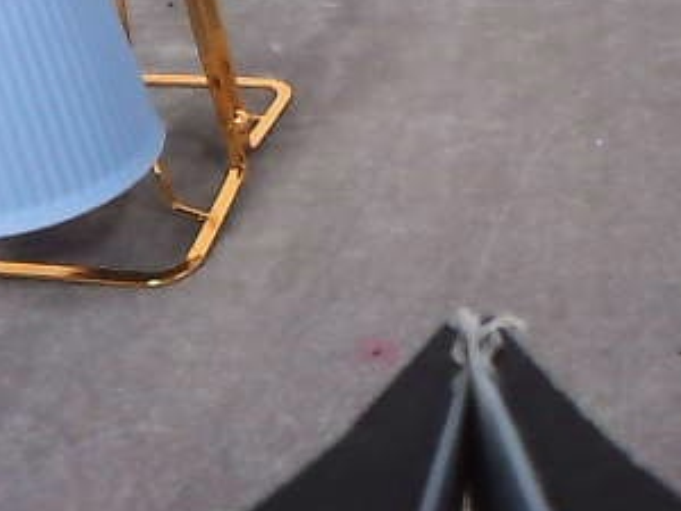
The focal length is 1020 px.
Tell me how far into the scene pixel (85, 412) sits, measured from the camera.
Roughly 0.299m
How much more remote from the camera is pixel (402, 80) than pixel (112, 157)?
Roughly 0.116m
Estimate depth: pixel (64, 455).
Roughly 0.288m
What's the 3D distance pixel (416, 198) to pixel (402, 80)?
Roughly 0.083m
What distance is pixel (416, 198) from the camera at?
Roughly 0.356m
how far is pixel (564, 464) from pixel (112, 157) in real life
Roughly 0.233m
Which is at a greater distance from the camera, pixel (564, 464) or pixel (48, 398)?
Pixel (48, 398)
